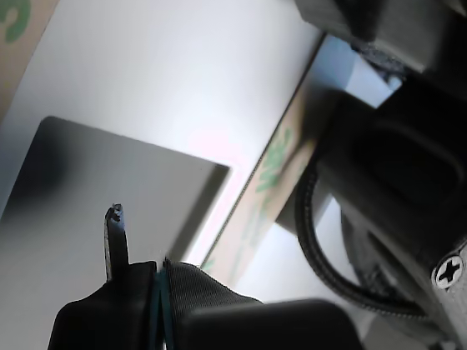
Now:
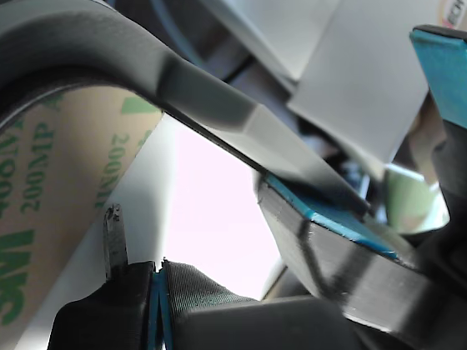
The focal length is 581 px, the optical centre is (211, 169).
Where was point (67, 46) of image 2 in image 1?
out of view
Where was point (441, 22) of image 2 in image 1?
out of view
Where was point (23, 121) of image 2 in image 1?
out of view
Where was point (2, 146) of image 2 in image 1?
out of view
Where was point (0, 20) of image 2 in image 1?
out of view
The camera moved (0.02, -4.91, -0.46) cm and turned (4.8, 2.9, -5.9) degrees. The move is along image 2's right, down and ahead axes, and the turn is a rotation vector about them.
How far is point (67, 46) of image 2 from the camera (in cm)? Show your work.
Same point in image 1: out of view, so can't triangulate
Estimated depth ~ 9.0 cm
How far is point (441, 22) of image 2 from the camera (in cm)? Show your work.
Same point in image 1: out of view, so can't triangulate
Estimated depth ~ 28.2 cm
